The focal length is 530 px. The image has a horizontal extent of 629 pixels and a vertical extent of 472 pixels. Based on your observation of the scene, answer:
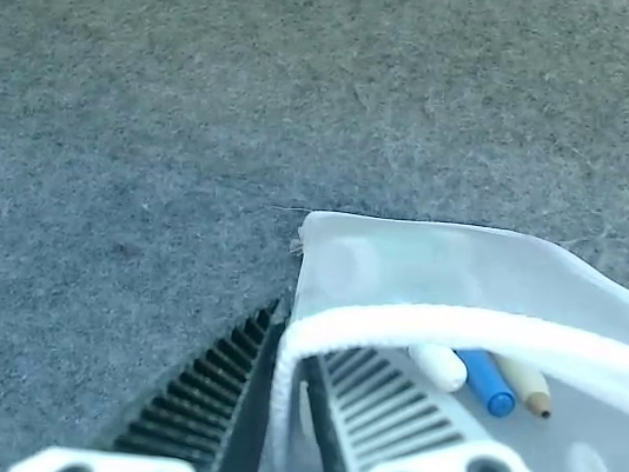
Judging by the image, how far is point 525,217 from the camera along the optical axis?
0.280 m

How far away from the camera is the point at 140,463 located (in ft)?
0.247

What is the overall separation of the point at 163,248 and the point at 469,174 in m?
0.169

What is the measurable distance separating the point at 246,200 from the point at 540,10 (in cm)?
20.8

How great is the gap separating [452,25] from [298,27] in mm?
92

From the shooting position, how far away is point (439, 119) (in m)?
0.298

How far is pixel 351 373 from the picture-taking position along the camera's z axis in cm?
10.7

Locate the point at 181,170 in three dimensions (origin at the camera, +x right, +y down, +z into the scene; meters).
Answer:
(-0.074, -0.037, 0.295)

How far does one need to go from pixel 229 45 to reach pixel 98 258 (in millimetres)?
144

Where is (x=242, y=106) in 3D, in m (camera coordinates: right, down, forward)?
(-0.041, -0.074, 0.303)

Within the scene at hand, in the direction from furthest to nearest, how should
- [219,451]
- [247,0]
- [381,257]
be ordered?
[247,0], [381,257], [219,451]

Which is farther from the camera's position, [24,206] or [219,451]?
[24,206]

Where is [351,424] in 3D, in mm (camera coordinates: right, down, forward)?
(6, 32, 93)

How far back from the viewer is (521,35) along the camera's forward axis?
312 millimetres

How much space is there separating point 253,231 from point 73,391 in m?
0.119

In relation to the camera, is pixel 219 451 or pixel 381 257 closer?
pixel 219 451

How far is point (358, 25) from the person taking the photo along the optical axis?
1.038 ft

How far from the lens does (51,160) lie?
0.999 ft

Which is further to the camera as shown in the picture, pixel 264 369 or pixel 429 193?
pixel 429 193

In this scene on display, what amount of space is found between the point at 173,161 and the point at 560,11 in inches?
9.60

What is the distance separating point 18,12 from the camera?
0.336 meters

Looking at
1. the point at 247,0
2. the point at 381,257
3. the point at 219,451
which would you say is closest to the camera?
the point at 219,451

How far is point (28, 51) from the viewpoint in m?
0.326
